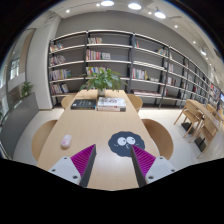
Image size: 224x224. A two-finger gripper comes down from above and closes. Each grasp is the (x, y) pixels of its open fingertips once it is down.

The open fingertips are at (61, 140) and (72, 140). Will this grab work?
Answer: Yes

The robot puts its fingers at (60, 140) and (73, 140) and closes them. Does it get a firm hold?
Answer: Yes

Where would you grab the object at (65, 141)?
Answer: [[60, 141], [73, 141]]

